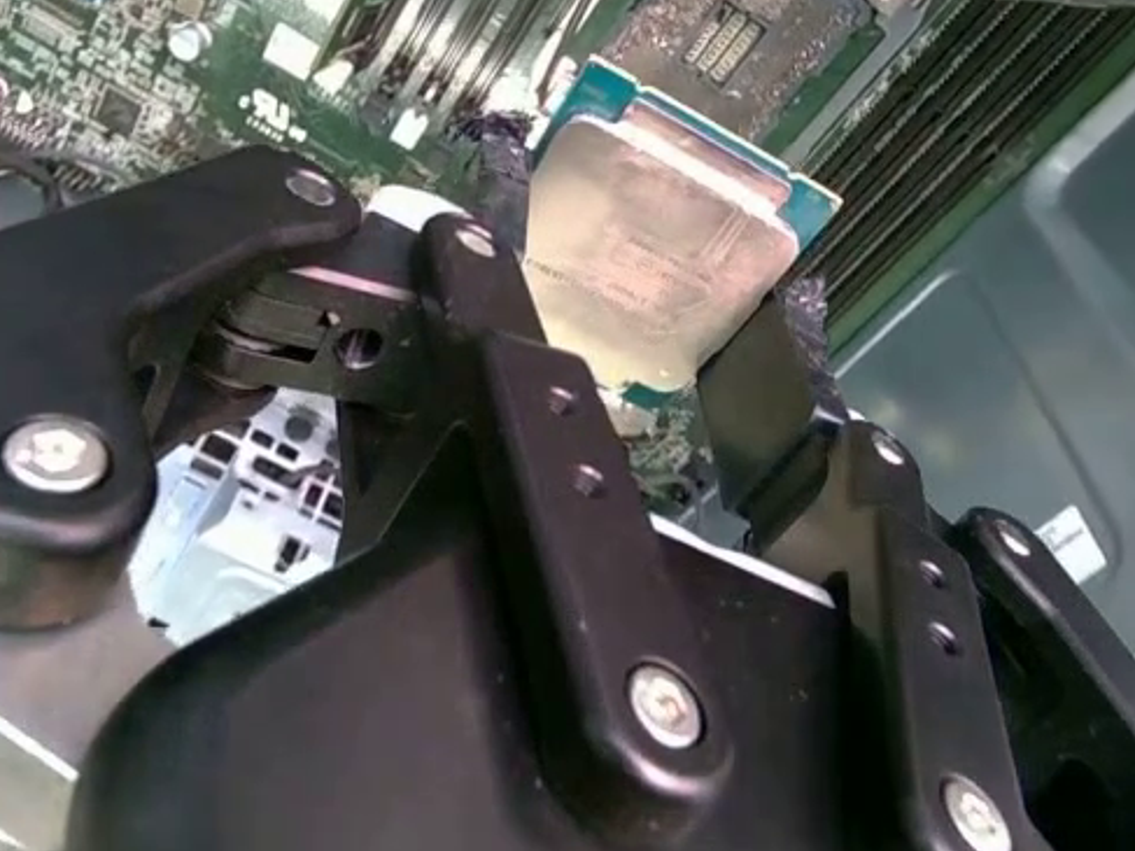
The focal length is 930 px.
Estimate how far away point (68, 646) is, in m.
0.061
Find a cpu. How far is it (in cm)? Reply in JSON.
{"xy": [665, 213], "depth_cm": 14.0}
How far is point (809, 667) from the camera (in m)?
0.083
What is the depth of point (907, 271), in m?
0.273
